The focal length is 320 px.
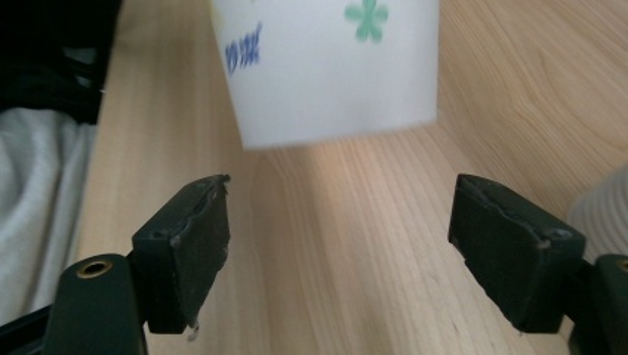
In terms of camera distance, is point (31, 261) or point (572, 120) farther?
point (572, 120)

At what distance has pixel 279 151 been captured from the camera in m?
0.222

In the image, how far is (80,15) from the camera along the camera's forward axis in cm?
29.7

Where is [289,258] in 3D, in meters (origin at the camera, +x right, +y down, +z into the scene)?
(-0.013, 0.046, 0.184)

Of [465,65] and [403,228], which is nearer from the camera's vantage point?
[403,228]

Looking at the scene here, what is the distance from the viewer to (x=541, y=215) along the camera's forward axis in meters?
0.072

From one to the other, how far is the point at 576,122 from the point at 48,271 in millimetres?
347

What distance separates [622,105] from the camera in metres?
0.214

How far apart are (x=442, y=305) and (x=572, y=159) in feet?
0.417

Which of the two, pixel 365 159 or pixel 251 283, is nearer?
pixel 251 283

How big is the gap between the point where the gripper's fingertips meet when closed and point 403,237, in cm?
8.7

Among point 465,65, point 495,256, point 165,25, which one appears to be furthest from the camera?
point 165,25

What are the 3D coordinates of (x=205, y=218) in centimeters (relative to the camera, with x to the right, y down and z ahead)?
(-2.7, 1.0, 8.0)

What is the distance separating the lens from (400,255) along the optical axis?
0.178 metres

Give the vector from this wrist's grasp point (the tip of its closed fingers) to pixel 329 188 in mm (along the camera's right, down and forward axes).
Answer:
(2, 1, 91)

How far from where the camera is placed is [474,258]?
0.087 metres

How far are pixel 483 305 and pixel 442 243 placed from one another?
3.6 cm

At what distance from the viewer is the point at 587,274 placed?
0.064 m

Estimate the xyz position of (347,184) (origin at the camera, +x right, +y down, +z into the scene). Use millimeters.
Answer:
(22, 4, 204)

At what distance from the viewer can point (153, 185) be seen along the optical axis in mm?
218

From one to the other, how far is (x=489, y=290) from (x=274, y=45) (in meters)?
0.080

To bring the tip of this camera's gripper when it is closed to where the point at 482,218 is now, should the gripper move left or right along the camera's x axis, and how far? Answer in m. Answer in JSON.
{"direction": "right", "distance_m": 0.035}

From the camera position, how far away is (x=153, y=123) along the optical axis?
246mm

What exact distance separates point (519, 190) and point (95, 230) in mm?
264

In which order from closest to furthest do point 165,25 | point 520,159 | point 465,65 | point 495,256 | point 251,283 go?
point 495,256 → point 251,283 → point 520,159 → point 465,65 → point 165,25

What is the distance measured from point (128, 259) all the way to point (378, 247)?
139 mm

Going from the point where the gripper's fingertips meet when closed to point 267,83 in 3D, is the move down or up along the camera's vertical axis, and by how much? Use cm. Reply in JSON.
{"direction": "up", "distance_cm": 2.9}
